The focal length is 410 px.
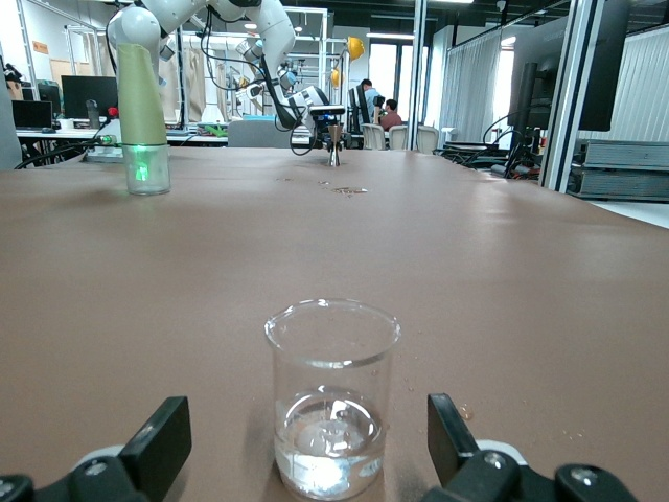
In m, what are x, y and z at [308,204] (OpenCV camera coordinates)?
(-0.046, -0.079, 0.664)

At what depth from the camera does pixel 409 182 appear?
943mm

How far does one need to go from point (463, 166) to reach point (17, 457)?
132.2 cm

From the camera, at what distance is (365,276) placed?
0.368m

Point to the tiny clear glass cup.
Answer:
(332, 398)

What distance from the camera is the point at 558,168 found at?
77.9 centimetres

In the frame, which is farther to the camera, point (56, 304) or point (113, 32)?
point (113, 32)

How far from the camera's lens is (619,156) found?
0.827 m

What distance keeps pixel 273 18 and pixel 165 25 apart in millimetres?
312

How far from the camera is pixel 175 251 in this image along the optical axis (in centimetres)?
41.4

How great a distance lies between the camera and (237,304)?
0.305 metres

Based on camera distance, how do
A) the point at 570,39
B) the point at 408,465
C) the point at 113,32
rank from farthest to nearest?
1. the point at 113,32
2. the point at 570,39
3. the point at 408,465

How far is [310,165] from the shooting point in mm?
1197

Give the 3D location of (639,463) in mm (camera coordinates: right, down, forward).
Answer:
(129, 90, 172)

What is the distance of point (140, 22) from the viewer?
1018 mm

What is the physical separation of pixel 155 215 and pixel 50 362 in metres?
0.362

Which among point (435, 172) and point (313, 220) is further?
point (435, 172)

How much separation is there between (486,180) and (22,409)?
101.3cm
